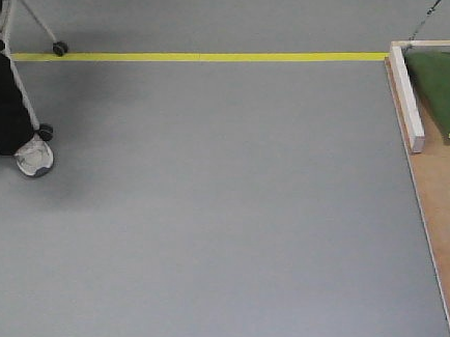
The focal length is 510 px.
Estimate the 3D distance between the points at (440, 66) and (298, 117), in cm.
57.4
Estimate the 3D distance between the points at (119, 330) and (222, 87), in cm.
100.5
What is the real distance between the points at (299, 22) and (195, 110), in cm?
78.6
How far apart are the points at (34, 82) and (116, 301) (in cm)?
112.6
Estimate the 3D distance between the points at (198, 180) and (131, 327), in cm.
52.6
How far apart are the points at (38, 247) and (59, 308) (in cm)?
24.5
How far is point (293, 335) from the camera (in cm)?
135.4
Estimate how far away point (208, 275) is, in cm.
147.2
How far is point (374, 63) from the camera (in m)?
2.110
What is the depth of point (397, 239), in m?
1.546
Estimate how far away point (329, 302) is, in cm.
140.9
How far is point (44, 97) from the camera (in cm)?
202.0
